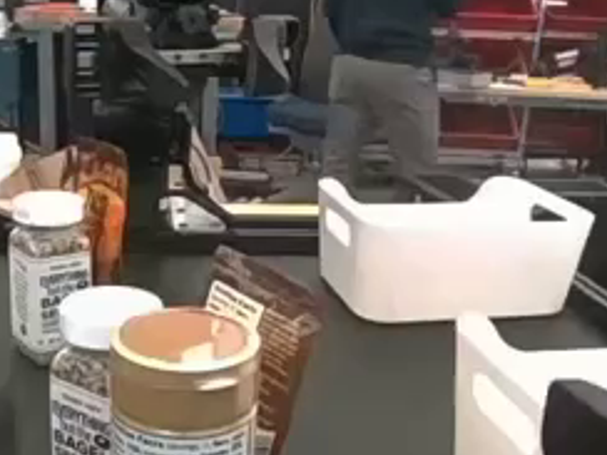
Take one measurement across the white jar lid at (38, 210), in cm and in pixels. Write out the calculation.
Physical span ≈ 4.3 cm
Edge pixels: (13, 210), (83, 210)
Span in pixels = 83 - 13 = 70 px
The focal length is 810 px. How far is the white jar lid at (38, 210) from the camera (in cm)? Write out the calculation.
Distance from the camera = focal length * physical span / span in pixels = 810 * 4.3 / 70 = 49.8 cm
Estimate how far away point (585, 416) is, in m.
0.095
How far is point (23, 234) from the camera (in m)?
0.507
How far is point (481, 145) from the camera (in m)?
4.164
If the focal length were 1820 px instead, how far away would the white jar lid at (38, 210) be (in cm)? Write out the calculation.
Distance from the camera = focal length * physical span / span in pixels = 1820 * 4.3 / 70 = 111.8 cm
